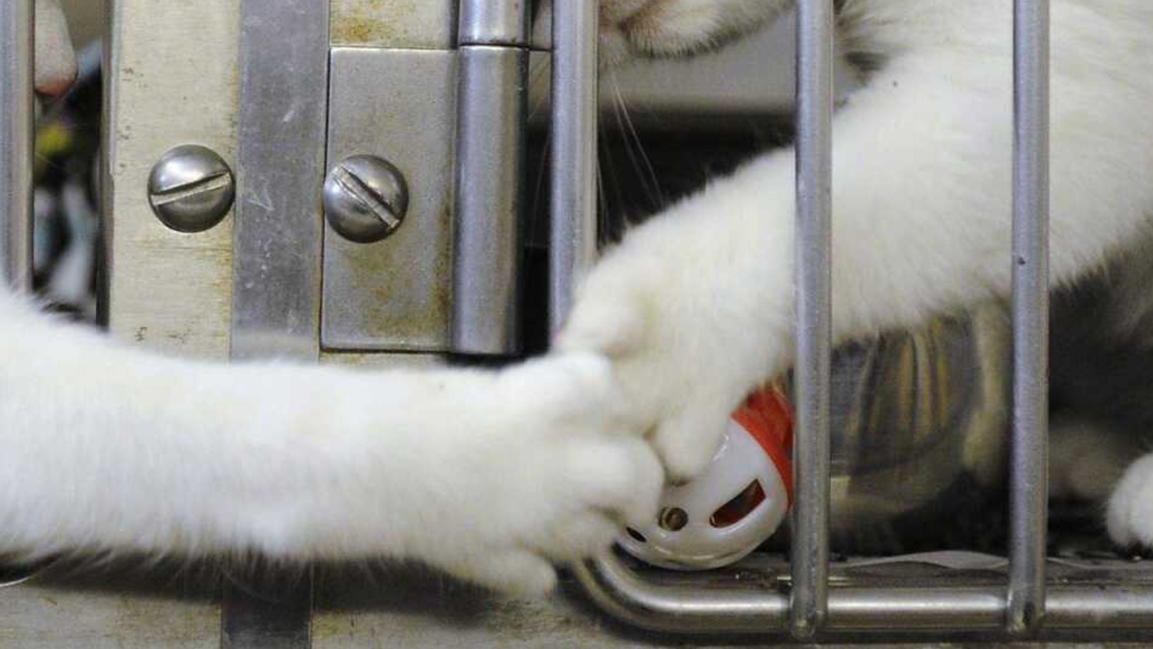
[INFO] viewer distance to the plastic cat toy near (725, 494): 14.9 inches.
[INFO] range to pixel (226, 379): 14.2 inches.
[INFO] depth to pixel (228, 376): 14.2 inches.
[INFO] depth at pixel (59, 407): 14.4 inches.
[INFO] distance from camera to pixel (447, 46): 14.5 inches.
